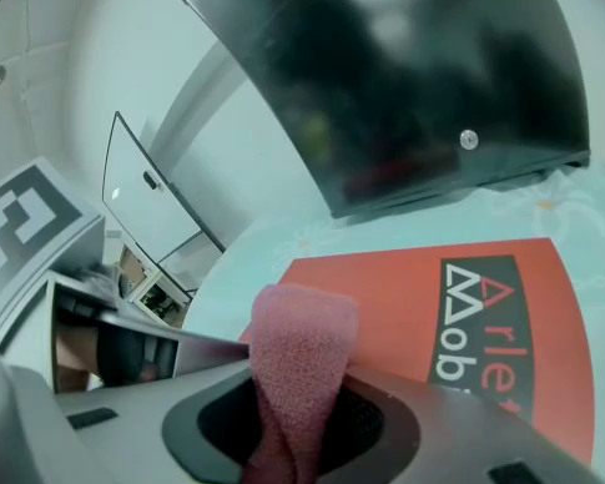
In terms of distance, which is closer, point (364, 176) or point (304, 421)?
point (304, 421)

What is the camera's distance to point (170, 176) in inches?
46.76

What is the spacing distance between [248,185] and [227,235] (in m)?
0.488

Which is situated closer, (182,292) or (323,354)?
(323,354)

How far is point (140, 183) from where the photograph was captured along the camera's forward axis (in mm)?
920

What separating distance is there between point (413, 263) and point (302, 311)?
0.107m

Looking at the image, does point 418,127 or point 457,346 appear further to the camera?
point 418,127

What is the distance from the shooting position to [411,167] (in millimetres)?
205

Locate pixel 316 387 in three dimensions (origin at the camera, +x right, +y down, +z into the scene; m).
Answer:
(0.006, 0.057, 0.061)

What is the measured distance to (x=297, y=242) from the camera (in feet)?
1.182

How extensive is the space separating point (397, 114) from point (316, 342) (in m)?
0.233

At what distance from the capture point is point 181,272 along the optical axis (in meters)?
1.989

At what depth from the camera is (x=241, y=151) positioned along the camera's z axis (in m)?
0.926

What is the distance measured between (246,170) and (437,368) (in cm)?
109.1

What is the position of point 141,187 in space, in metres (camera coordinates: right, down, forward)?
(-0.991, -0.369, 0.938)

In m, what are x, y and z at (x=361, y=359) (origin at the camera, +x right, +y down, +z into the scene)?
(0.036, 0.069, 0.096)

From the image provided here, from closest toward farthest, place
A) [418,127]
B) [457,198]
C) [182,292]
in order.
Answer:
[418,127] → [457,198] → [182,292]

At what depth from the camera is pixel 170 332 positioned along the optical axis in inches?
2.56

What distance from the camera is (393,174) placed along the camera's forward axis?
0.219 m

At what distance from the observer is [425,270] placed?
121mm

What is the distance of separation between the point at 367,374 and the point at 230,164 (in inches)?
44.81

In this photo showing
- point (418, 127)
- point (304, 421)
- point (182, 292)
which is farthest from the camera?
point (182, 292)

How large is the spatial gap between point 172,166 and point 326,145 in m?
1.354
